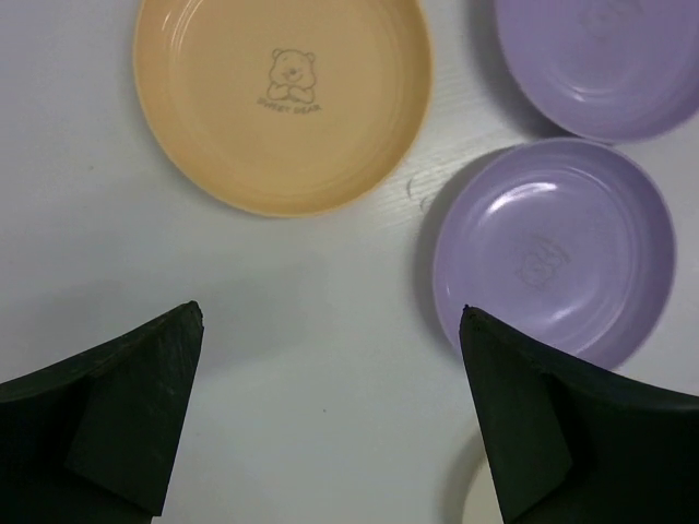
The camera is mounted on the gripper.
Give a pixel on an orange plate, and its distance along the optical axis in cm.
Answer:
282,98, 30.6 centimeters
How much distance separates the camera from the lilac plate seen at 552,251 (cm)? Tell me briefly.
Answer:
The lilac plate seen at 552,251 appears at a camera distance of 34.9 centimeters.
